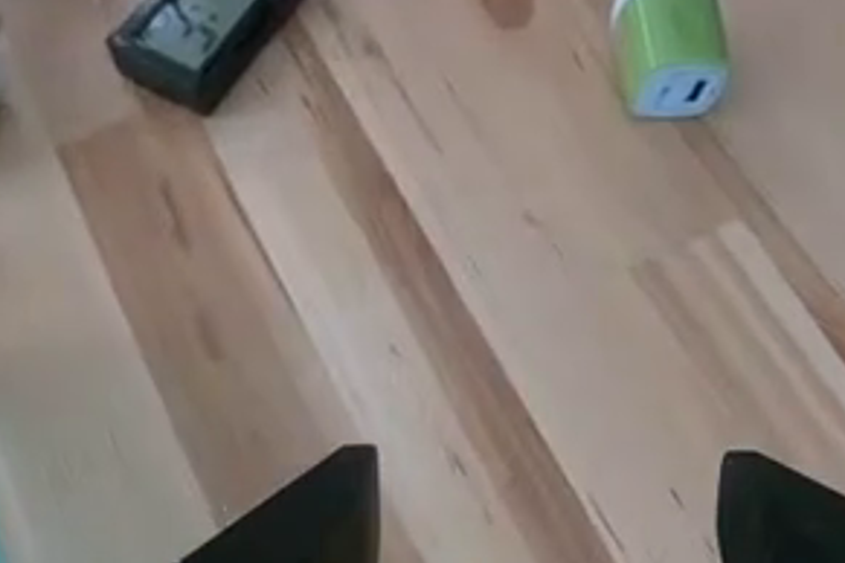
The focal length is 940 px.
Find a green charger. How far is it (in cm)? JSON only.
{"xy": [669, 42], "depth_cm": 27.6}
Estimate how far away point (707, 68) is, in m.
0.275
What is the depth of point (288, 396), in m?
0.261
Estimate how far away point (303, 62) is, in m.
0.304
